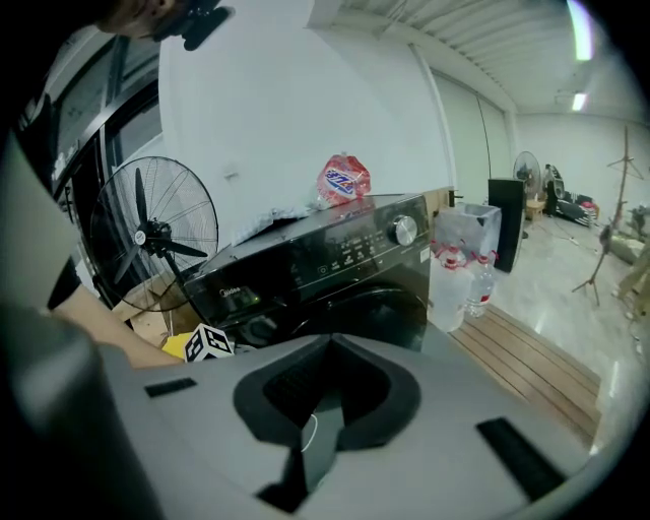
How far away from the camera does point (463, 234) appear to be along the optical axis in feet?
3.565

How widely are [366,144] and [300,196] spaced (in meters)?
0.640

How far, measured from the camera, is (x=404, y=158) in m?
1.102

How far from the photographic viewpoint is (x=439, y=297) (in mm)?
823

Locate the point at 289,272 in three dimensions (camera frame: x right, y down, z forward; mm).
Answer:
(-77, 28, 286)

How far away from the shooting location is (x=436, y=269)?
81.3 centimetres

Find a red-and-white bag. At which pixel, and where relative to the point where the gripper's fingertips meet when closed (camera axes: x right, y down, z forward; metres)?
(345, 181), offset (0.065, -0.340, 0.427)

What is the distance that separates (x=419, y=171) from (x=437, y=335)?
4.518 ft

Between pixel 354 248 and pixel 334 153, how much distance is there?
0.945m

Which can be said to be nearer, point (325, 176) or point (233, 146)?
point (325, 176)

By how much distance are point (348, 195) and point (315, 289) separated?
400 mm

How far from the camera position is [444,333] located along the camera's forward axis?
0.842 metres

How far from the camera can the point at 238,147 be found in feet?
2.434

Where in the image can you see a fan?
[152,239]

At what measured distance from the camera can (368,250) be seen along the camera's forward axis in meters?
0.315

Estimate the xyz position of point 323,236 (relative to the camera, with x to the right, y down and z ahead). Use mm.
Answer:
(-12, -41, 280)

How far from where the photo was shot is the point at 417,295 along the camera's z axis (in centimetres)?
43.2

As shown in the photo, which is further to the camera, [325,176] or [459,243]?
[459,243]

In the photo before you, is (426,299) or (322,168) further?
(322,168)
